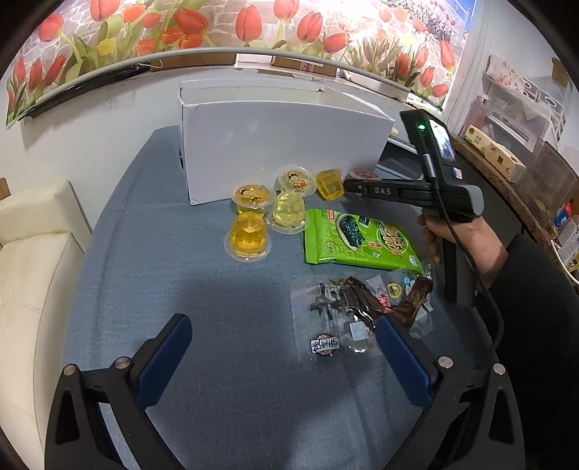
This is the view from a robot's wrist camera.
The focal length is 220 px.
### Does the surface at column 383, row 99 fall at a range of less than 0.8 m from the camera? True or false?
true

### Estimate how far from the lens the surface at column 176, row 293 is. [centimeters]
Approximately 17.0 cm.

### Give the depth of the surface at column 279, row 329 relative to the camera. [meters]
Somewhere near 0.168 m.

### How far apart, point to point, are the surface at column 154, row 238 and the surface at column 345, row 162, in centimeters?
About 26.3 cm apart.

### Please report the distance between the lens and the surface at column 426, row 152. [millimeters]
That's 166 mm.

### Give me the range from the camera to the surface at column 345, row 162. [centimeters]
That's 29.0 cm.

